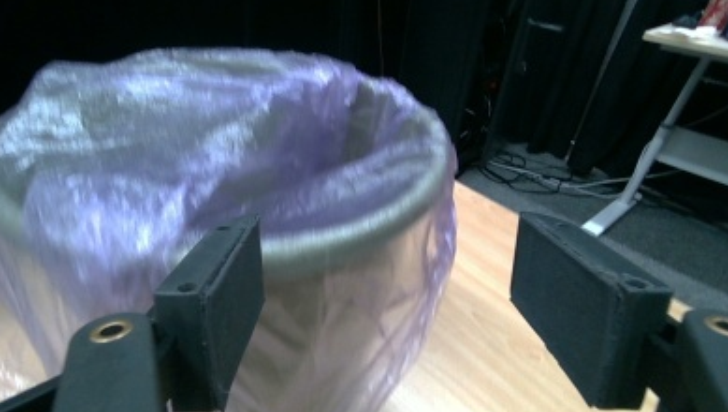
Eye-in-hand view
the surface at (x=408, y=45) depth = 1.64 m.
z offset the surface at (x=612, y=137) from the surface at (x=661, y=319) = 1.85 m.
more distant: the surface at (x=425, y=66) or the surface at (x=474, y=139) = The surface at (x=474, y=139).
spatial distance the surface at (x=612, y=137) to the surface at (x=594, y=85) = 0.26 m.
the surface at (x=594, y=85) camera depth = 1.92 m.
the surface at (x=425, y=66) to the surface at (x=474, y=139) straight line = 0.45 m.
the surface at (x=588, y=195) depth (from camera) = 1.88 m.
